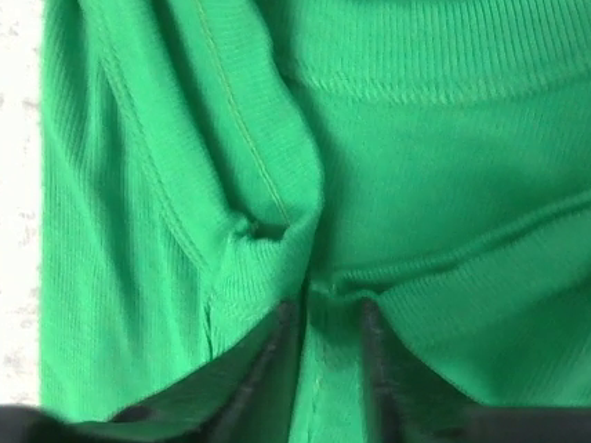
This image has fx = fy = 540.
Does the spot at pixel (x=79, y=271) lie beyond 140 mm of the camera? yes
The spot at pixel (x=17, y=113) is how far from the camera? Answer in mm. Around 186 mm.
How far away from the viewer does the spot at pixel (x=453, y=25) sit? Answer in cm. About 12.5 cm.
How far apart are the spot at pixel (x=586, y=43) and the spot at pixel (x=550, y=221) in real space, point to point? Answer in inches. Close to 1.6 in.
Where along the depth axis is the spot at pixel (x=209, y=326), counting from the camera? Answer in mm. The camera is 170 mm from the spot at pixel (x=209, y=326).
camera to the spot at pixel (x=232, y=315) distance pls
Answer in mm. The depth is 158 mm.
